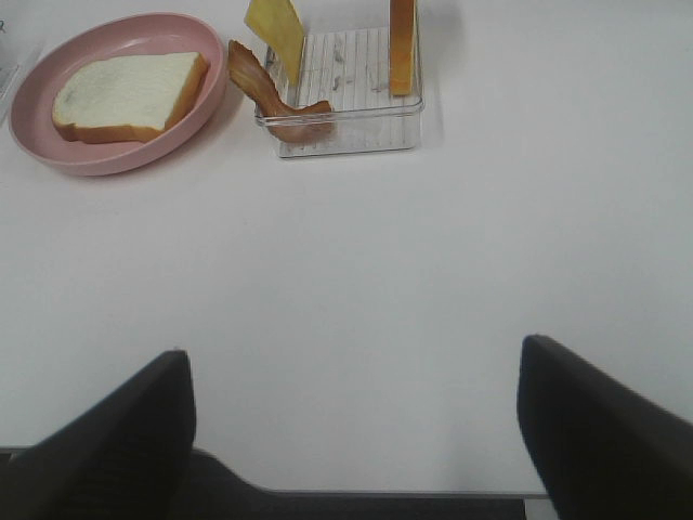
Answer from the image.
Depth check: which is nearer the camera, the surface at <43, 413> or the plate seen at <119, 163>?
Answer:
The surface at <43, 413>.
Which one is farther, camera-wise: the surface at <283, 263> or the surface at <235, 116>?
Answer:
The surface at <235, 116>.
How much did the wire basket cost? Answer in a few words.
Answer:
Can't tell from the photo.
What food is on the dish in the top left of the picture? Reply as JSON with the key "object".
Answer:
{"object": "slice of bread"}
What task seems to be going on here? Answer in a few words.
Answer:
Probably making a sandwich.
